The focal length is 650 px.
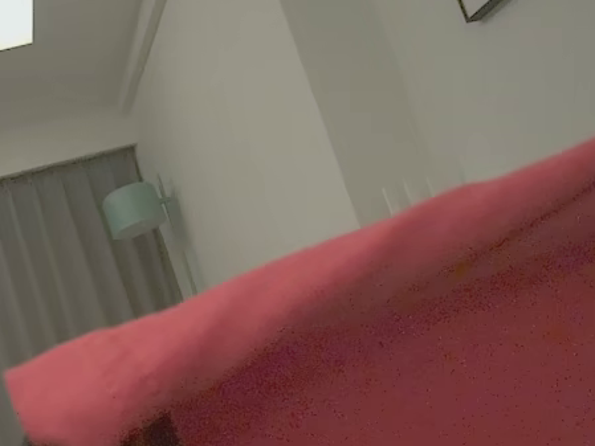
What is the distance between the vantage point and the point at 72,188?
3.525 meters

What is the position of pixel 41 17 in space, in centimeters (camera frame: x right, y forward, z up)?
(-106.3, 272.2, 88.8)

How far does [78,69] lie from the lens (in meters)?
3.216

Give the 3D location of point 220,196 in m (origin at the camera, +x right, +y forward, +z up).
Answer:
(-0.314, 2.765, 0.111)

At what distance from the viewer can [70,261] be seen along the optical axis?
3393mm

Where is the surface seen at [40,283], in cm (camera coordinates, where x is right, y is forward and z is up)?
(-134.1, 328.8, -30.4)

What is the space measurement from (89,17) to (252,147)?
3.558 ft

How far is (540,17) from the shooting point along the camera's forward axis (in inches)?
64.85

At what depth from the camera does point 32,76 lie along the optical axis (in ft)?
10.116

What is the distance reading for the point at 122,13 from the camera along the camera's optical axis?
293.7 centimetres

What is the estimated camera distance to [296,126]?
6.893 feet

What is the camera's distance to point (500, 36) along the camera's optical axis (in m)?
1.753

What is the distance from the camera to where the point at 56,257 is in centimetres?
336.9
